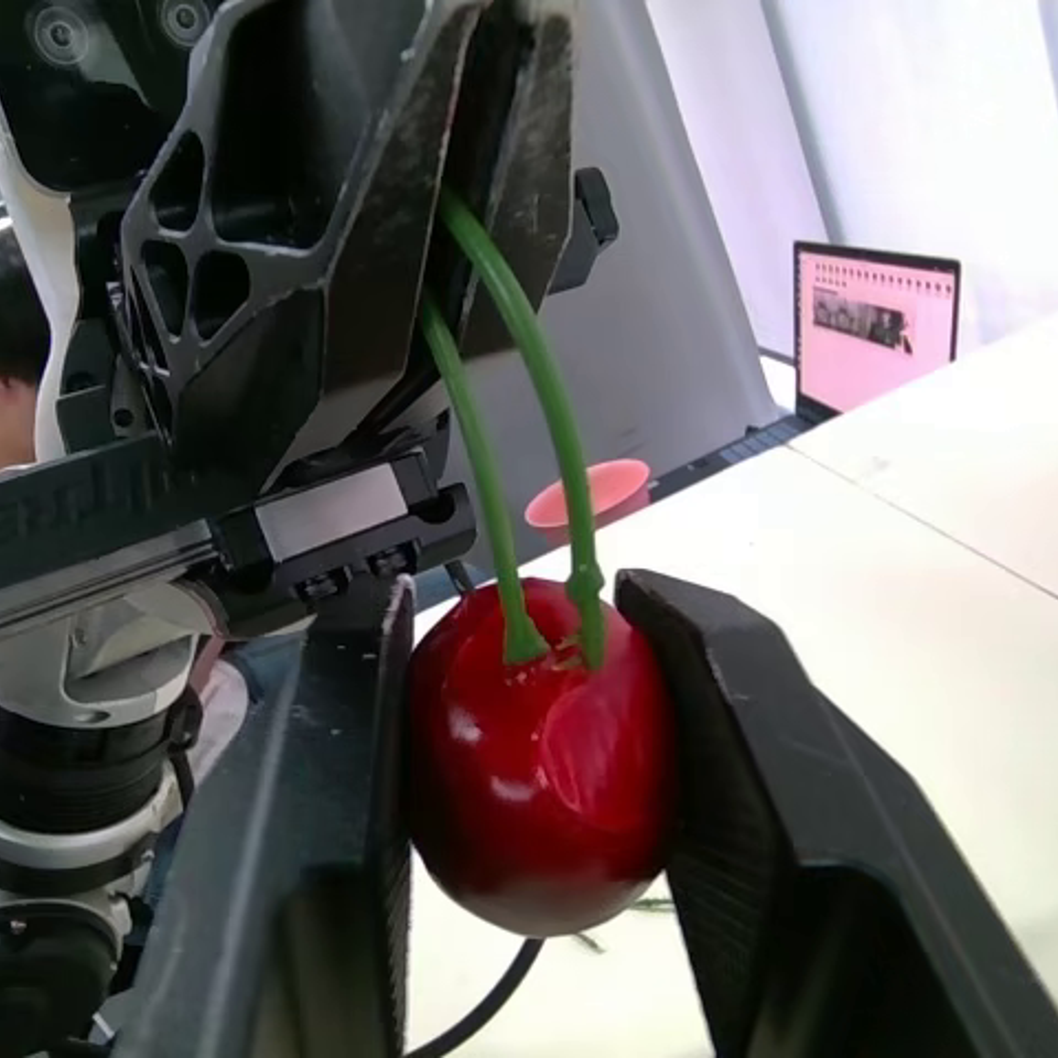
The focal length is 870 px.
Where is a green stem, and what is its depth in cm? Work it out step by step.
Location: (525, 644)
Opposite edges: (442, 316), (528, 661)
Size in pixels = √((528 − 442)² + (661 − 316)²) = 356 px
Real size ≈ 3.1 cm
Distance = focal length × real size ÷ size in pixels = 870 × 3.1 ÷ 356 = 7.6 cm
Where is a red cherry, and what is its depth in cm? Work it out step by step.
Location: (541, 761)
Opposite edges: (542, 583), (542, 935)
Size in pixels = 935 − 583 = 352 px
Real size ≈ 3.1 cm
Distance = focal length × real size ÷ size in pixels = 870 × 3.1 ÷ 352 = 7.7 cm
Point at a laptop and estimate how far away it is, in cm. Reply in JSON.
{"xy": [873, 309], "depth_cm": 88.3}
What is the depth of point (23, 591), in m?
0.099
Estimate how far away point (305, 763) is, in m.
0.062
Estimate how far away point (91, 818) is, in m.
0.258
